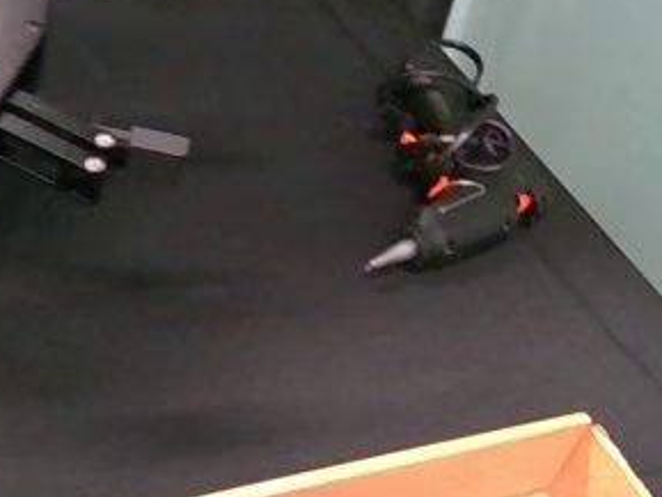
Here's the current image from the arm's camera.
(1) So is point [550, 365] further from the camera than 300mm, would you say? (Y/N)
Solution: Y
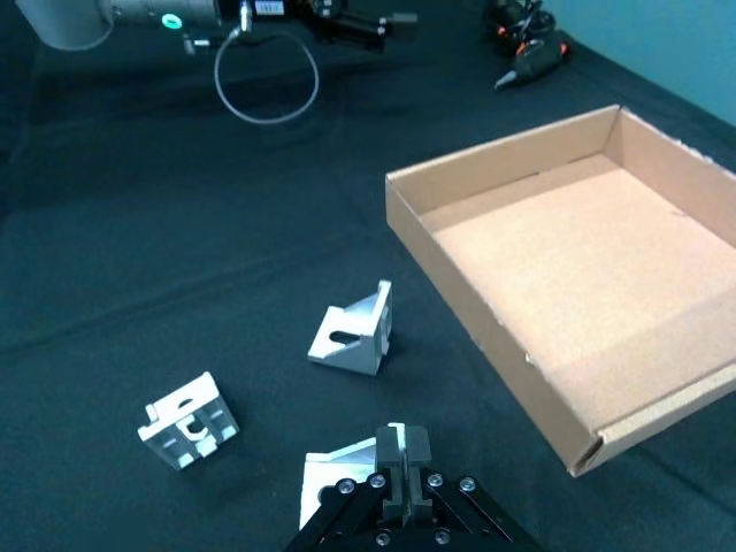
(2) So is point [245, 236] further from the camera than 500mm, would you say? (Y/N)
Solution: N
